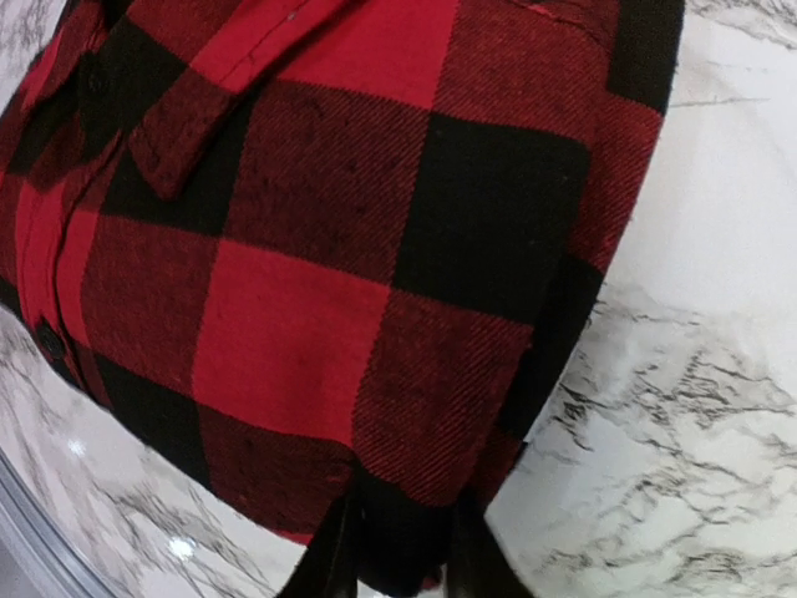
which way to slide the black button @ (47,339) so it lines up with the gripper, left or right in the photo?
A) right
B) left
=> A)
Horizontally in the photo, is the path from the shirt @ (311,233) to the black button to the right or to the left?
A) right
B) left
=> B)
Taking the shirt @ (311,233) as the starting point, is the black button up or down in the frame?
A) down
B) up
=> A)
